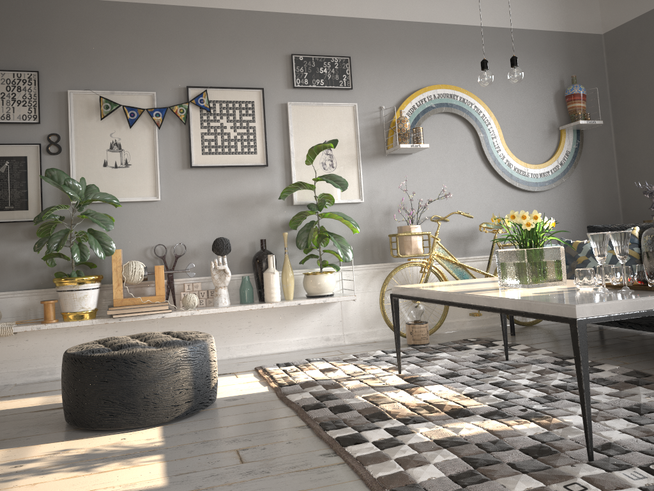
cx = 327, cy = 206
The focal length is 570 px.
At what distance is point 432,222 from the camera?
15.4 ft

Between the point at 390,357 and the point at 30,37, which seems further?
the point at 30,37

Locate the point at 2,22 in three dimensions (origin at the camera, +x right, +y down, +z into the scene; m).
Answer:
(-2.21, -1.25, 3.85)

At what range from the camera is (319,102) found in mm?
4463

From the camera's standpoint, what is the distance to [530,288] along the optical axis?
2.48 meters

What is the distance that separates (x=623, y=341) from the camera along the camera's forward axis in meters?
3.75

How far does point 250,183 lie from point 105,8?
5.34ft

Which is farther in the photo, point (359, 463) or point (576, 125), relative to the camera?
point (576, 125)

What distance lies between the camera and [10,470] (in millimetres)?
2090

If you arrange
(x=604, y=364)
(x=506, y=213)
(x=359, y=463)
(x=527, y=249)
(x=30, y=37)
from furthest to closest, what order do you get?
(x=506, y=213), (x=30, y=37), (x=604, y=364), (x=527, y=249), (x=359, y=463)

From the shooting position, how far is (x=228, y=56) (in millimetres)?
4308

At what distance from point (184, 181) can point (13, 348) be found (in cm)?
156

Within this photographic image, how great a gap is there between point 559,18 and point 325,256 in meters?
3.19

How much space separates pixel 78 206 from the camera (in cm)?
360

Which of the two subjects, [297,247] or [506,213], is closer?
[297,247]

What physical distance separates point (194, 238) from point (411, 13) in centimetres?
262

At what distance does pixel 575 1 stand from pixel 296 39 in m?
2.82

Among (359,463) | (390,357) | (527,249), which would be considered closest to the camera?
(359,463)

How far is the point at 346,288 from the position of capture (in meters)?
4.42

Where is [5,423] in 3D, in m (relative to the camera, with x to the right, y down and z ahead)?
(-1.55, 1.05, 2.73)

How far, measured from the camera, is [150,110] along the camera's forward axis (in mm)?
4048

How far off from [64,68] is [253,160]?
1.45 m

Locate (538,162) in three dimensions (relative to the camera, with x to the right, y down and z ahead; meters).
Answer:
(1.90, -0.40, 5.08)
